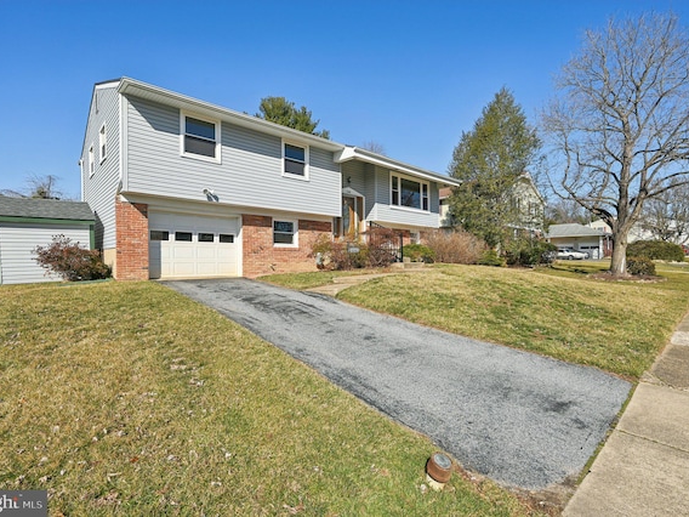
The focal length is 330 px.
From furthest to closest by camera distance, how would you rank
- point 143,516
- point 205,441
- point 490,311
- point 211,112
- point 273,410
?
point 211,112 → point 490,311 → point 273,410 → point 205,441 → point 143,516

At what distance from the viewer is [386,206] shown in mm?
17514

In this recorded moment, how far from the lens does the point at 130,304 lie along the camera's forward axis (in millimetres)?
6866

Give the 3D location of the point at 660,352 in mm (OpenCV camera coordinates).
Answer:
(5108, 1516, 5245)

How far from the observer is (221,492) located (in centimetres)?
218

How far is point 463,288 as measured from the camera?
8.86 m

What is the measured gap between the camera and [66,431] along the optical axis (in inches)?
109

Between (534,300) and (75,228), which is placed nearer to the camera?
(534,300)

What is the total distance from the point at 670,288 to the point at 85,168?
84.6 ft

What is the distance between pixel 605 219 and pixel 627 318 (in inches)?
557

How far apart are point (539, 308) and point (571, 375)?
3.42 metres

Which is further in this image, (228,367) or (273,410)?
(228,367)

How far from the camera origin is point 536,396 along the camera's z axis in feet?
12.3

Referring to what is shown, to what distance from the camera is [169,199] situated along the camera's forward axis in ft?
35.5

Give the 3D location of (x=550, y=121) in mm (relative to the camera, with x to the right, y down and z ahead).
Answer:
(11446, -7585, 18187)

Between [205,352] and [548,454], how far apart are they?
4.03 meters

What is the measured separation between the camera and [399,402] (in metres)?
3.52

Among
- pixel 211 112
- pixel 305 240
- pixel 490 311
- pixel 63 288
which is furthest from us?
pixel 305 240

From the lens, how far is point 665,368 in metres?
4.59

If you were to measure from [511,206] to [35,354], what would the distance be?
81.2ft

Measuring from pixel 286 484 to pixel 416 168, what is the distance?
17.8 m

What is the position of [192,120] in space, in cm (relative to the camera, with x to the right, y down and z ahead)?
(-506, -460, 1121)

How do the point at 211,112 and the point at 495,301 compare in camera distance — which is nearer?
the point at 495,301
